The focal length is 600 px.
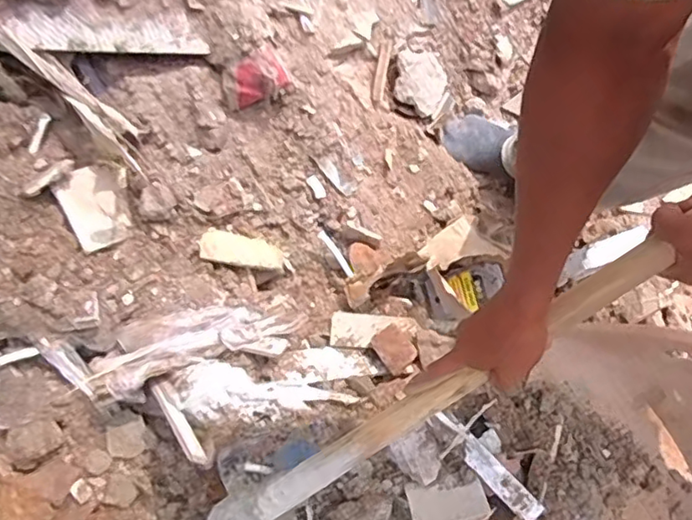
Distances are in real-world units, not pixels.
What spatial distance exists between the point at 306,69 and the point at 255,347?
0.415 metres

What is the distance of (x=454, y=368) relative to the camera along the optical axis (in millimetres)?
552

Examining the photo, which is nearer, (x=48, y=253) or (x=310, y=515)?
(x=310, y=515)

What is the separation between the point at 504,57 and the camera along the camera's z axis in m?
1.053

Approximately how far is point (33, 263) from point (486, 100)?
29.22 inches

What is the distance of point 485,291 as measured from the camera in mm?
912

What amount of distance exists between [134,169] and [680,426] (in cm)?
84.5

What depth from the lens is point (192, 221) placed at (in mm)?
889

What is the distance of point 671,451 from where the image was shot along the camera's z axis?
2.612ft

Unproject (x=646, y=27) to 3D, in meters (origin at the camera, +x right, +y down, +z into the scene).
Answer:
(0.181, -0.140, 0.340)

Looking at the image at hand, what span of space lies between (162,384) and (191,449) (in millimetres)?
123

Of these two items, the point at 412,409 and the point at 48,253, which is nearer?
the point at 412,409

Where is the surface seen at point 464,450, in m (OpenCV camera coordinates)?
(0.161, 0.256, 0.779)

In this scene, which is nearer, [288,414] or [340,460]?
[340,460]

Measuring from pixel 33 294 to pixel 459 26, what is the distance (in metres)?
0.772

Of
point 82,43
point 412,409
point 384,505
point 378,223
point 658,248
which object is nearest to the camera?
point 658,248

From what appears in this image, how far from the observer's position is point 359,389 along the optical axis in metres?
0.843

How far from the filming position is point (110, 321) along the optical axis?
0.853 meters

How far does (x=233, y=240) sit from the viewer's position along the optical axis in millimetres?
899

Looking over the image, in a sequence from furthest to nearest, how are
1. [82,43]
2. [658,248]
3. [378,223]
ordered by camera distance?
[378,223] > [82,43] > [658,248]

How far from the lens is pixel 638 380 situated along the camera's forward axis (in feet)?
2.669

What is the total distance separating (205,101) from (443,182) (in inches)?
15.57

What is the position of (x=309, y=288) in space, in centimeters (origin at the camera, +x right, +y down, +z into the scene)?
(-5.1, 4.5, 93.6)
